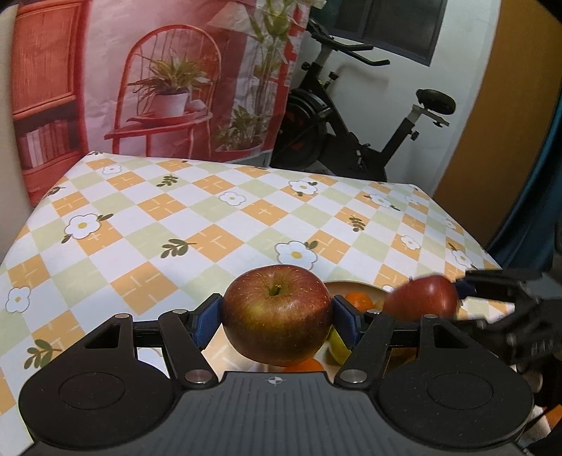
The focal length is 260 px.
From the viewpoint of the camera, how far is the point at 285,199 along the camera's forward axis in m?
0.454

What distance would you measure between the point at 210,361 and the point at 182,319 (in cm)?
12.9

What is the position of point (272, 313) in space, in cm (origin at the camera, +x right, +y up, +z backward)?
(-0.2, -3.7, -12.3)

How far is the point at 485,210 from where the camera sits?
768 millimetres

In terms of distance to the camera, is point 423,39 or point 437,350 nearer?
point 437,350

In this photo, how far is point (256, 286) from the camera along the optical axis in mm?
139

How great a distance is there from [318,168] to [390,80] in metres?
0.721

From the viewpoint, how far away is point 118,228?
1.004 feet

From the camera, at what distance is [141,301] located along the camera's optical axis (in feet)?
0.775

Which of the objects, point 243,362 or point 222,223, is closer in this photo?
point 243,362

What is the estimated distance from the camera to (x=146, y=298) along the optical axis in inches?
9.46

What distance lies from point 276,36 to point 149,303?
1.213 meters

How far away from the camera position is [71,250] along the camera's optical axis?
0.253 m

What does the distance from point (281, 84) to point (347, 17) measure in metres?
0.872

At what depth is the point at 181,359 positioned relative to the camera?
6.7 cm

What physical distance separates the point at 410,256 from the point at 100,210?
19.39 inches

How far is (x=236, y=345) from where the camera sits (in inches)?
5.26

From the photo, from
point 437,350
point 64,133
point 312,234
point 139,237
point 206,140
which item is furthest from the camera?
point 206,140

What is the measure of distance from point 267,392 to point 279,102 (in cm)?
140.3

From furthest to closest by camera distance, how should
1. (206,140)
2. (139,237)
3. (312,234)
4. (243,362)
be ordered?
(206,140), (312,234), (139,237), (243,362)

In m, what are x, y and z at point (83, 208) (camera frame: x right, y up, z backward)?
(-0.289, 0.043, -0.316)

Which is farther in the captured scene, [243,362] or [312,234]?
[312,234]

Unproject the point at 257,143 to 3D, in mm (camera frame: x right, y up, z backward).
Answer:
(-97, 483, -1299)
